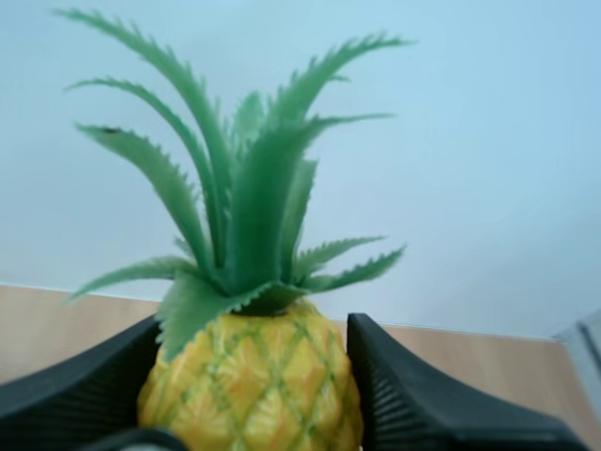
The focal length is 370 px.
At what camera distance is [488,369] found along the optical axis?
427 mm

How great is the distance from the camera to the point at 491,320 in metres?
0.42

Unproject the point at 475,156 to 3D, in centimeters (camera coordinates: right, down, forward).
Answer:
(11.5, -4.8, 24.1)

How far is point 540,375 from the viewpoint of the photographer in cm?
43.1

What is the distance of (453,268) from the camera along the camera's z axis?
343mm

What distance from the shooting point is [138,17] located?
185mm

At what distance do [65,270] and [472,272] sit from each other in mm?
421

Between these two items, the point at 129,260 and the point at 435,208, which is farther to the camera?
the point at 129,260

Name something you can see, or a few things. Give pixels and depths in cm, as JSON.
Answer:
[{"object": "yellow pineapple", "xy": [252, 380], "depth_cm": 8.0}]

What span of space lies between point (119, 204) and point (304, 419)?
0.28 meters

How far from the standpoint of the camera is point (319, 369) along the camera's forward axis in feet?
0.29

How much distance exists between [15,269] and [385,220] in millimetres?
398

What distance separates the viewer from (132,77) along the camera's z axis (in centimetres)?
21.1

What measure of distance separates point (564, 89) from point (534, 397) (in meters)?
0.36

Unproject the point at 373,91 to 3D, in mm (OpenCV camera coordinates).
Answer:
(41, -80, 210)

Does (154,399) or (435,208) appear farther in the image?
(435,208)

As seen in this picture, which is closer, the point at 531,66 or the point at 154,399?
the point at 154,399

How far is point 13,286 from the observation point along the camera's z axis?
0.41 metres
